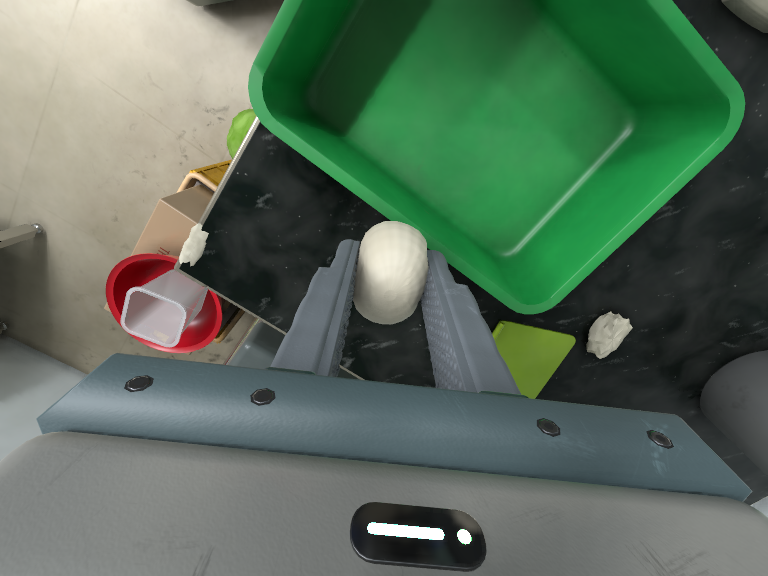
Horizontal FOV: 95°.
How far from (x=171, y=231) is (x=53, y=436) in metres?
0.842

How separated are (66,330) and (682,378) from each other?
1.916 metres

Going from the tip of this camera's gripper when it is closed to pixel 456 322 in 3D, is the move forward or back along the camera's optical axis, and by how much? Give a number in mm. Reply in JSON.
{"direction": "back", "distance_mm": 79}

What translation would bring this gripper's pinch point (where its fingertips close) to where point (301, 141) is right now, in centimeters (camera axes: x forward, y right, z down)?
(0.6, -5.3, -7.4)

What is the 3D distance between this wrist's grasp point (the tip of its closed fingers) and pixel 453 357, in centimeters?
10.3

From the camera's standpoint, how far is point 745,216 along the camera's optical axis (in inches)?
12.12

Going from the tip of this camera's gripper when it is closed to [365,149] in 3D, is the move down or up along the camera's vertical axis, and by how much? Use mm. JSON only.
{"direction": "up", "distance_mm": 96}

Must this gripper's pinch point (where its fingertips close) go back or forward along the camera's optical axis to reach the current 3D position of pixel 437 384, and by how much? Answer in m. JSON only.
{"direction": "back", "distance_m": 0.079}

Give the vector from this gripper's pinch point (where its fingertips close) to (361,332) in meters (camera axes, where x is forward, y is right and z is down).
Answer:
(0.154, -0.026, 0.059)

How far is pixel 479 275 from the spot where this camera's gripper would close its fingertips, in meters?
0.077

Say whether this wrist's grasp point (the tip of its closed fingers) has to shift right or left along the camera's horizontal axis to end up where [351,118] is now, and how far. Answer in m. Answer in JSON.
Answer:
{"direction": "left", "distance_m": 0.029}

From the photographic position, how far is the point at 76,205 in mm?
1211

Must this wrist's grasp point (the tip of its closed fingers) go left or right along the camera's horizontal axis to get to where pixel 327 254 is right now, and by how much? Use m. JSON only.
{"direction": "left", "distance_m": 0.055}

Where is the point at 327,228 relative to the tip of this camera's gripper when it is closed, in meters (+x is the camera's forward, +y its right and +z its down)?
(0.107, -0.054, -0.039)

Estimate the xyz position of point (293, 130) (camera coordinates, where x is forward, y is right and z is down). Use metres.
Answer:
(0.214, -0.055, -0.095)

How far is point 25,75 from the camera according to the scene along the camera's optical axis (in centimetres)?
104.7

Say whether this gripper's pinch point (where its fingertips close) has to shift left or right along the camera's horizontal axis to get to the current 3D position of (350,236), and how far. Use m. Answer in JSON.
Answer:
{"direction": "left", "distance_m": 0.034}

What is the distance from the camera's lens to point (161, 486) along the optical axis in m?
0.051

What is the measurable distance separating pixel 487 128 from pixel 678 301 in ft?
0.840

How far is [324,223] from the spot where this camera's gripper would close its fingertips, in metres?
0.127
